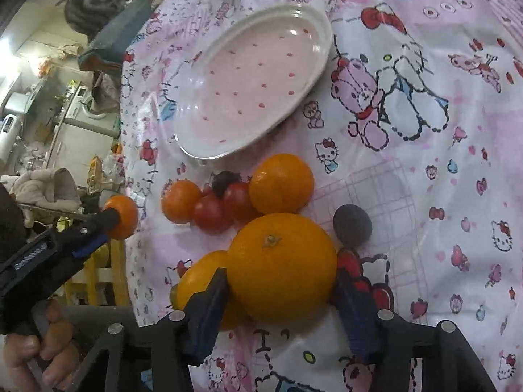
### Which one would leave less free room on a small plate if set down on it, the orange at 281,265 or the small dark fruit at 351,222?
the orange

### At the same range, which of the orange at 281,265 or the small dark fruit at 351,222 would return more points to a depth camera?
the orange

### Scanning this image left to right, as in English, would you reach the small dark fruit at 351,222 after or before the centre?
after

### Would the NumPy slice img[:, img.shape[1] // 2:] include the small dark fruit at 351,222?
yes

